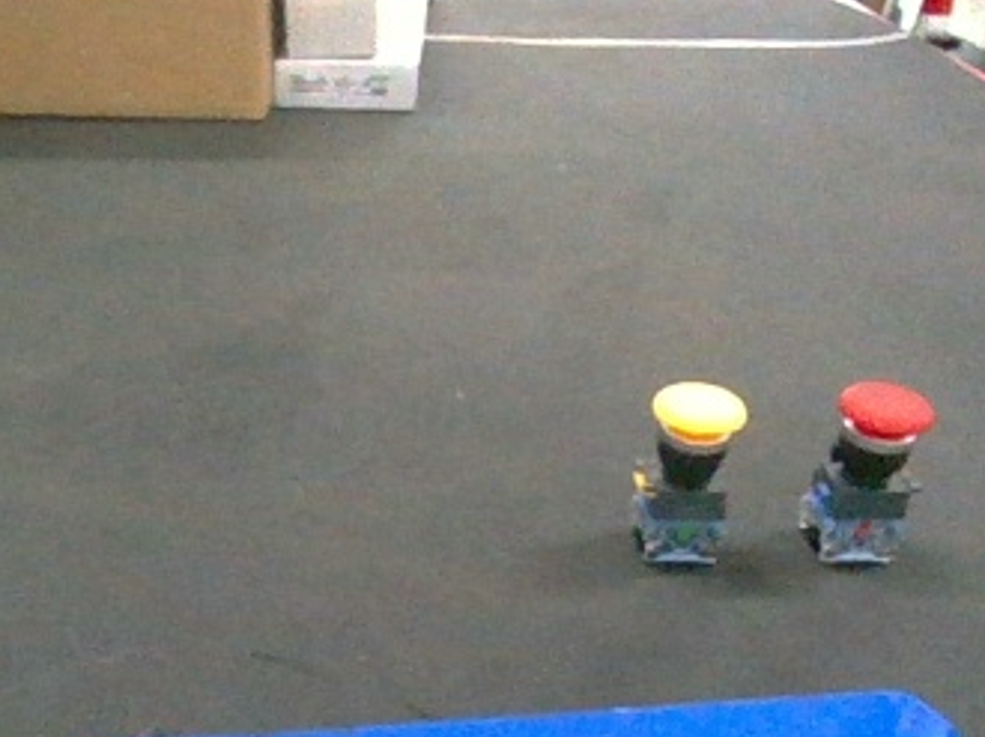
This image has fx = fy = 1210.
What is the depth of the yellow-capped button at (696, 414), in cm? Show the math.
Actual span ≈ 3.8 cm
Endpoints: (655, 414), (747, 414)
Span in the image = 747 − 655 = 92 px
Depth = focal length × actual span ÷ span in the image = 1210 × 3.8 ÷ 92 = 50.0 cm
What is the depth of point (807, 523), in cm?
56.7
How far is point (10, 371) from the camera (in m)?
0.720
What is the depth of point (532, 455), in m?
0.634
